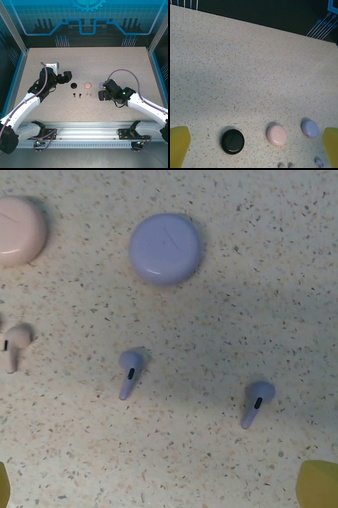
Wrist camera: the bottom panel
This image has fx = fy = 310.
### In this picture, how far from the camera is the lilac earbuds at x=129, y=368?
roughly 0.205 meters

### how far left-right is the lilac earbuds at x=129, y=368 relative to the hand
left by 0.013 meters

